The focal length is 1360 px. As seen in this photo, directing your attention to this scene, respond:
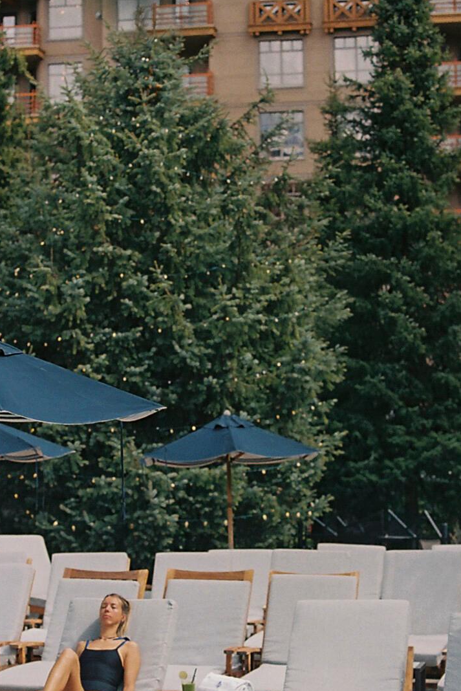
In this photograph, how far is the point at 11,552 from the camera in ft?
48.2

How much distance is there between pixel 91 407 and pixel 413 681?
9.02 feet

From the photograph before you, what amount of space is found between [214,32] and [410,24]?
2140 centimetres

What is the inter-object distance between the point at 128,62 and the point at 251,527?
7.05 m

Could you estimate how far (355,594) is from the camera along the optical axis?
938cm

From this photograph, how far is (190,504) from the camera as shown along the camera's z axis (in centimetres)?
1841

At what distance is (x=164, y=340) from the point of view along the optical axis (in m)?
18.6

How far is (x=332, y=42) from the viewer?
131 ft

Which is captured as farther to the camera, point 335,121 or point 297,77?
point 297,77

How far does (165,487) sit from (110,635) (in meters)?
9.70

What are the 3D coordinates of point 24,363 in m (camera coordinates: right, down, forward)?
(-1.23, 0.11, 8.05)

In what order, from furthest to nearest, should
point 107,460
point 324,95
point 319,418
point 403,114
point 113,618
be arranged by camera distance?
point 324,95
point 403,114
point 319,418
point 107,460
point 113,618

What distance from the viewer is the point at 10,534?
65.8ft

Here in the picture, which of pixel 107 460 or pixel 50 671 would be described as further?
pixel 107 460

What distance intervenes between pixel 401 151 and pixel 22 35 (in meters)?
10.8

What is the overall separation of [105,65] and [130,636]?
1368cm

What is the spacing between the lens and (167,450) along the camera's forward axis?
13.6 meters

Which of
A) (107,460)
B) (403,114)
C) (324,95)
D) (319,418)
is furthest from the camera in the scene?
(324,95)

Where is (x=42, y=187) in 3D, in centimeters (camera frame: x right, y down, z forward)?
(-274, -230, 1987)

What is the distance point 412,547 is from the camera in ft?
83.2

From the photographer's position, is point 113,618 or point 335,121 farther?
point 335,121

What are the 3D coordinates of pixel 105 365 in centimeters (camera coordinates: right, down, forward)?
(-168, 26, 1814)

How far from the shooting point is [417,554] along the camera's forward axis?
1101 centimetres
